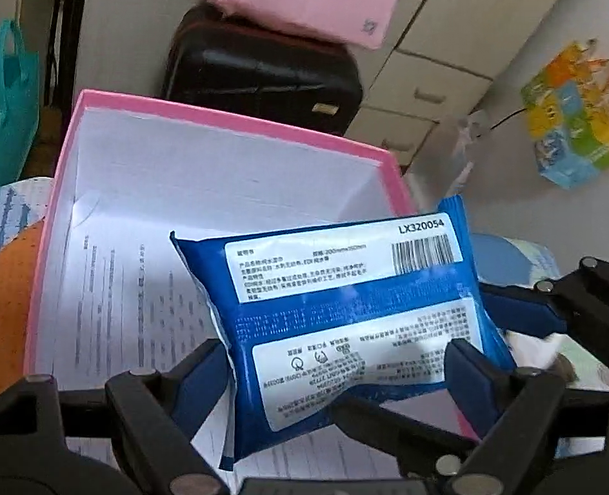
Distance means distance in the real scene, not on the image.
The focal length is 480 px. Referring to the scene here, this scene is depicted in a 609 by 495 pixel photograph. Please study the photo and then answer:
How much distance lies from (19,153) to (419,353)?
0.898 metres

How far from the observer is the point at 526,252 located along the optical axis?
1.707ft

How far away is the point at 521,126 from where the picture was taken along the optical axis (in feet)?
3.672

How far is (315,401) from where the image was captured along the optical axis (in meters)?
0.158

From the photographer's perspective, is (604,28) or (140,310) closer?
(140,310)

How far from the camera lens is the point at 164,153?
0.942 ft

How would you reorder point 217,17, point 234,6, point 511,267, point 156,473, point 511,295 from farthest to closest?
1. point 217,17
2. point 234,6
3. point 511,267
4. point 511,295
5. point 156,473

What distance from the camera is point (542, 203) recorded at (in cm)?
103.5

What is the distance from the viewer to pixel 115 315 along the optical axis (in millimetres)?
287

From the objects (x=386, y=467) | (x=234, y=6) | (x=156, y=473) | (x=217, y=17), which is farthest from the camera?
(x=217, y=17)

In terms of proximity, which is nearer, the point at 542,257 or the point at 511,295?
the point at 511,295

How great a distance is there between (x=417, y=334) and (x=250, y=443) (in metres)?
0.071

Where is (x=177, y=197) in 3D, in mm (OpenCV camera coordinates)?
(-87, -34, 323)

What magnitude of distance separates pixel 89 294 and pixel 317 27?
664 millimetres

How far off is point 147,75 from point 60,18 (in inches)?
13.82

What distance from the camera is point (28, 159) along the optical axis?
984mm

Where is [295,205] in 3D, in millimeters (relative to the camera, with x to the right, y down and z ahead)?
(-6, -30, 348)

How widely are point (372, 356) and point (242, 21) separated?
2.572 feet

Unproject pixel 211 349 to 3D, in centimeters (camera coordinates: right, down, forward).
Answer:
(-2.8, 3.0, 14.0)

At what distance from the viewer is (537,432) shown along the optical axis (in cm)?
7.2

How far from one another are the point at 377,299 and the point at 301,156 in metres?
0.162

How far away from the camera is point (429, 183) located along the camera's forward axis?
134.2 centimetres
